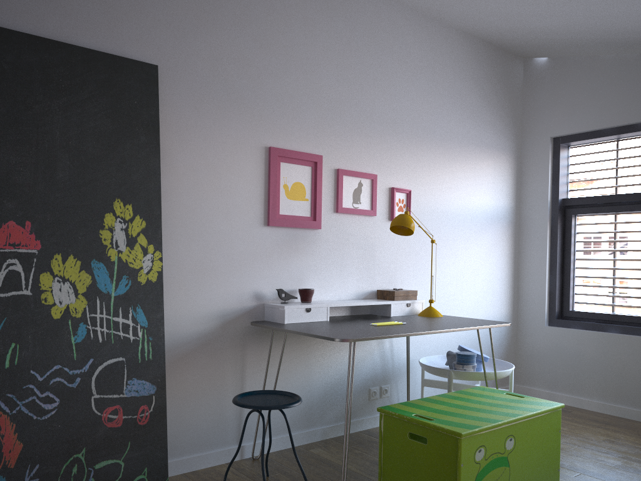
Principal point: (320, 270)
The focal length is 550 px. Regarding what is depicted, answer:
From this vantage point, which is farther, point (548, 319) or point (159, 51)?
point (548, 319)

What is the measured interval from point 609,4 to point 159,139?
2565mm

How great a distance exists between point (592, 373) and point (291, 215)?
2.68 meters

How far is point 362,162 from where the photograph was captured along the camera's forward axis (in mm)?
3538

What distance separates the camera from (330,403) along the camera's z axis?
3428 millimetres

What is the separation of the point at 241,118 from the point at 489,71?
2349mm

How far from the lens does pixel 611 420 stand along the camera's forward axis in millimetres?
3933

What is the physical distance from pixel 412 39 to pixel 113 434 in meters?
3.09

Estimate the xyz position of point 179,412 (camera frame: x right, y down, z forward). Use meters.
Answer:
(-0.71, 0.71, 2.80)

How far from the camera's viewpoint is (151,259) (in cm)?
256

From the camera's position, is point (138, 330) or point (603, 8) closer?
point (138, 330)

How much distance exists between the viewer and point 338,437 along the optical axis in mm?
3439

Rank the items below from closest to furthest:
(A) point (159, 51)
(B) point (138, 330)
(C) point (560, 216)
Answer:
(B) point (138, 330)
(A) point (159, 51)
(C) point (560, 216)

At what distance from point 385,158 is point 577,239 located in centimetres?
189

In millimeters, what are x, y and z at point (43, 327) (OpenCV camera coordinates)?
(-1129, 229, 2258)

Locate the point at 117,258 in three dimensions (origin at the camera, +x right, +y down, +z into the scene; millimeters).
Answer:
(-904, -56, 2466)

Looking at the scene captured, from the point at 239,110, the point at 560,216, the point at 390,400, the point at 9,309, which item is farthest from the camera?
the point at 560,216

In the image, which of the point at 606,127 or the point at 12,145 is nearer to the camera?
the point at 12,145

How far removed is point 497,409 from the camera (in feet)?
8.44

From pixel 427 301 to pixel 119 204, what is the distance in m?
2.29

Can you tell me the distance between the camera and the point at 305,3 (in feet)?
10.6

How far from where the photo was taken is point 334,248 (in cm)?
341

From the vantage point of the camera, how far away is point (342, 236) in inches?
136
